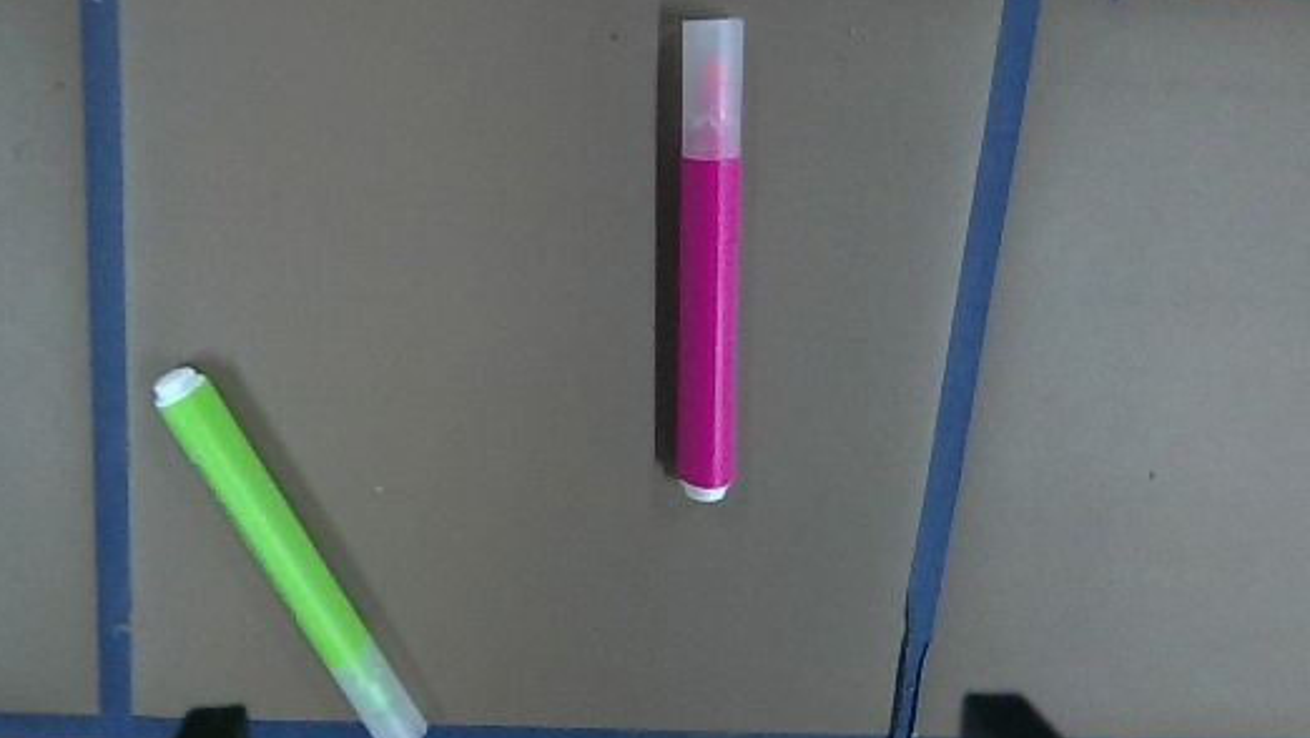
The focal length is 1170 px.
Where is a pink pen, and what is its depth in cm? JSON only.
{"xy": [711, 69], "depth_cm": 31.8}
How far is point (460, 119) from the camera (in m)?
0.32
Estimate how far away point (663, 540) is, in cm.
35.7
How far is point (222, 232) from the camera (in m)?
0.33
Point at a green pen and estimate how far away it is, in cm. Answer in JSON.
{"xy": [197, 417], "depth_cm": 33.0}
